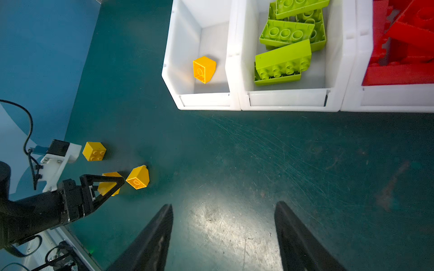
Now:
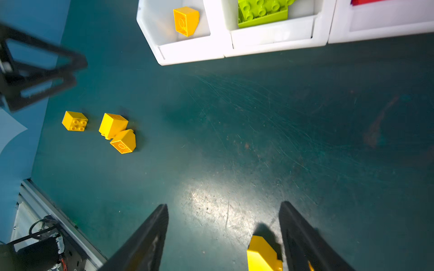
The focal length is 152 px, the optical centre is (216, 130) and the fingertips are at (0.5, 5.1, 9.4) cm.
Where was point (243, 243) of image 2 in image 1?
out of view
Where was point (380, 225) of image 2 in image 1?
out of view
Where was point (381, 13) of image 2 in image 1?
[390, 94]
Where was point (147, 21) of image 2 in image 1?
[171, 75]
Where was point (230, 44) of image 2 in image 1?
[248, 102]
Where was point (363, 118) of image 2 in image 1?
[375, 181]
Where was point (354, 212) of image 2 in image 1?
out of view
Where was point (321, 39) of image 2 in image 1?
[334, 107]
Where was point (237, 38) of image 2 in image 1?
[254, 98]
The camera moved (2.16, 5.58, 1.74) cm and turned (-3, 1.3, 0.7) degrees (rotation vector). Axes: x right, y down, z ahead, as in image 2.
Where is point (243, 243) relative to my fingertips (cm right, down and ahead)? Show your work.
Match in image 1: out of view, so can't triangulate
Estimated depth ≈ 20.8 cm
Right of the camera ≈ 3.7 cm
Down from the camera ≈ 14.4 cm
From the fingertips = (right, down, depth) − fingertips = (3.7, 14.4, 20.8) − (0.5, 5.1, 9.4) = (3.2, 9.3, 11.4) cm
Is that point where the fingertips would close? no
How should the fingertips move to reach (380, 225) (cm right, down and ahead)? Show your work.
Match in image 1: out of view, so can't triangulate
Estimated depth ≈ 15.5 cm
Right of the camera ≈ 16.8 cm
Down from the camera ≈ 9.1 cm
From the fingertips = (right, down, depth) − fingertips = (16.8, 9.1, 15.5) − (0.5, 5.1, 9.4) = (16.3, 4.0, 6.1) cm
Is that point where the fingertips would close? no
